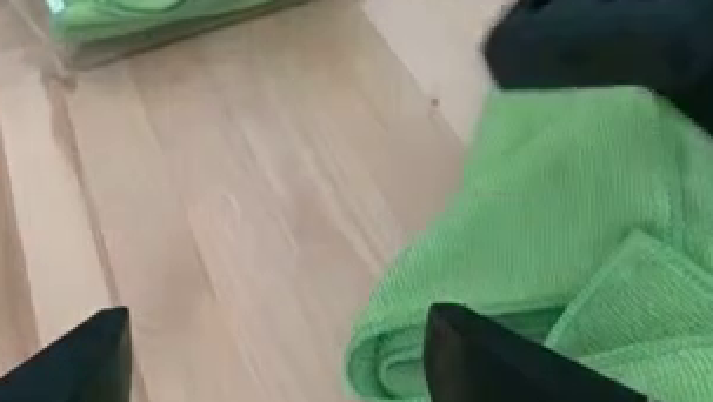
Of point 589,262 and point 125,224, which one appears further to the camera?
point 125,224

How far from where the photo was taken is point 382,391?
30.3 centimetres

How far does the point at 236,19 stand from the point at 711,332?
0.308 meters

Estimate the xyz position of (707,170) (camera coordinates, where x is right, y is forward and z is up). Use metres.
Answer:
(0.136, 0.336, 0.012)

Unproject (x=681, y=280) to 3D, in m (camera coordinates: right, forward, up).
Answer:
(0.116, 0.308, -0.030)

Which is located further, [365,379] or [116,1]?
[116,1]

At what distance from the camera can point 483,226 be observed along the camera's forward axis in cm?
32.6

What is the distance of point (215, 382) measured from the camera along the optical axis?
0.338 meters

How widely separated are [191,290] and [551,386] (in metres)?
0.302

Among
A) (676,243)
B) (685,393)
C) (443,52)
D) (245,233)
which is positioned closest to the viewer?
(685,393)

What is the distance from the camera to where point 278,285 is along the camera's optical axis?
1.183 feet

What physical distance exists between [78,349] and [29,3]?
1.379 feet

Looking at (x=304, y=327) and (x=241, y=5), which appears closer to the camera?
(x=304, y=327)

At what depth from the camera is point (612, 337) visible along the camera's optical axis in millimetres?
302

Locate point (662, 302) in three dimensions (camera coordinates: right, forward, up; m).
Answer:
(0.109, 0.306, -0.037)

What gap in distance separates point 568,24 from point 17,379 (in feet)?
0.563

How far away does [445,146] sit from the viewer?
0.390 metres

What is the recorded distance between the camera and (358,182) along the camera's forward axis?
1.269 ft

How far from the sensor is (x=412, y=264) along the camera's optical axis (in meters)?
0.320

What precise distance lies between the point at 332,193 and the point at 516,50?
178 mm

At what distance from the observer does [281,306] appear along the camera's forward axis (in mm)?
354

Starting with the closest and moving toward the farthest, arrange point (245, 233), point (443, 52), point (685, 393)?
point (685, 393) < point (245, 233) < point (443, 52)
